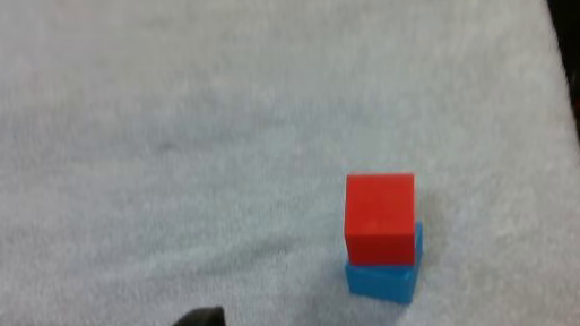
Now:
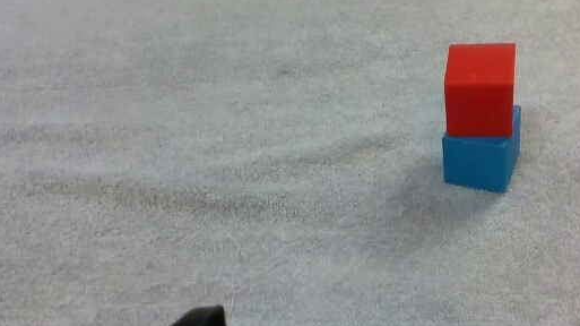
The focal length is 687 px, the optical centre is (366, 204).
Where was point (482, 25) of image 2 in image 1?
[377, 75]
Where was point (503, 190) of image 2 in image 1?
[408, 301]
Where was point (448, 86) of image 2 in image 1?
[348, 234]
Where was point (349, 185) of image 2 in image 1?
[253, 301]
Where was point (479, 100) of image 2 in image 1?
[383, 244]
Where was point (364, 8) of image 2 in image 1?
[250, 49]
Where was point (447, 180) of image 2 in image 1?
[352, 291]
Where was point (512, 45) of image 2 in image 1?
[413, 178]
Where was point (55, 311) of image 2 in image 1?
out of view
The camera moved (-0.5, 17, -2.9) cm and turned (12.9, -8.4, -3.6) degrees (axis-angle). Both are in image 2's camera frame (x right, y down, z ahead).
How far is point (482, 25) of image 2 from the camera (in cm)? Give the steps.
Match in image 1: (377, 75)
Lens distortion: small
Without the rotation = (377, 75) rotated by (-12.9, 8.4, 3.6) degrees = (481, 235)
Shift in y = 235 - 25 = 210 px
Pixels from centre = 235 - 204 = 31 px
Depth = (focal length · move down - pixels from centre · move ahead) / shift = (687 · 17 - 31 · (-2.9)) / 210 = (11679 - (-89.9)) / 210 = 11768.9 / 210 = 56.0 cm
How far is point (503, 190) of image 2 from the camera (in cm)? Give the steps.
Match in image 1: (408, 301)
Lens distortion: small
Without the rotation = (408, 301) rotated by (-12.9, 8.4, 3.6) degrees = (505, 477)
Shift in y = 477 - 190 = 287 px
Pixels from centre = 477 - 204 = 273 px
Depth = (focal length · move down - pixels from centre · move ahead) / shift = (687 · 17 - 273 · (-2.9)) / 287 = (11679 - (-791.7)) / 287 = 12470.7 / 287 = 43.5 cm
